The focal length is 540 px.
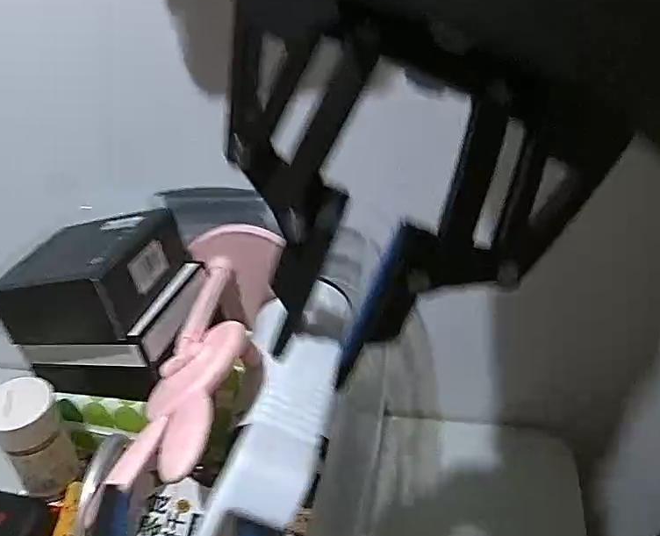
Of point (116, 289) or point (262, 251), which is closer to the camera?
point (116, 289)

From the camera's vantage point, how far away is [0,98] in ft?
1.166

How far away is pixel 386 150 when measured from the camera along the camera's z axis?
0.360m

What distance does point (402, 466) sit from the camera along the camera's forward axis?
0.414m

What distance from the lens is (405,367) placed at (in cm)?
43.5

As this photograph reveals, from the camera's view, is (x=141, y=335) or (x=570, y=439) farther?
(x=570, y=439)

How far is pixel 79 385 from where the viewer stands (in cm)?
32.1

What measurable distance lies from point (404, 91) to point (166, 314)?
0.692 ft

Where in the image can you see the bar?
(270,439)

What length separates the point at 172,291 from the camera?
0.334m

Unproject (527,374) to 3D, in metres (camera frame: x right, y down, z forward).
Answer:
(0.167, 0.079, 0.423)

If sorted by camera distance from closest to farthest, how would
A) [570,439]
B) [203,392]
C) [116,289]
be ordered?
1. [203,392]
2. [116,289]
3. [570,439]

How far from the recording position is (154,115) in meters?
0.358

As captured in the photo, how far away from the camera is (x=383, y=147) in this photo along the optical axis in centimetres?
35.9

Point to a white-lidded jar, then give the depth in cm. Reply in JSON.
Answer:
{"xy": [20, 414], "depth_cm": 27.3}

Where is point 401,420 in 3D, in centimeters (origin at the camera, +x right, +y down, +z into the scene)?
(6.6, 12.8, 45.5)

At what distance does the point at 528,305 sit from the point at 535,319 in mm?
14

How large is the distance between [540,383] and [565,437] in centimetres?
6.7

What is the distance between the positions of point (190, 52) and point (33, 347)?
22.5 cm
